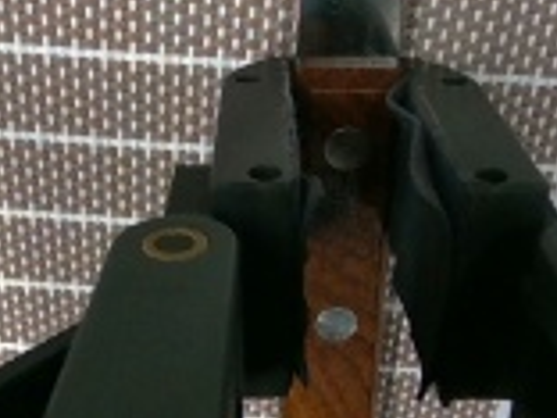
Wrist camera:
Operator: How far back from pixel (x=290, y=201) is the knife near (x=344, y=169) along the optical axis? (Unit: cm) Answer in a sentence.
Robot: Seen from the camera, the knife near (x=344, y=169) lies further off than pixel (x=290, y=201) by about 2.0 cm.
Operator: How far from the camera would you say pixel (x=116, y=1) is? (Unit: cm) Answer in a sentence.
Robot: Measured from the camera, pixel (x=116, y=1) is 9.9 cm away.
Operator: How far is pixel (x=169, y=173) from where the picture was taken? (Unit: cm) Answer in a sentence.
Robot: Pixel (x=169, y=173) has a depth from the camera of 11.3 cm.
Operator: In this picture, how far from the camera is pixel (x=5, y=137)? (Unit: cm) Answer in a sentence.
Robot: The estimated depth of pixel (x=5, y=137) from the camera is 11.0 cm.
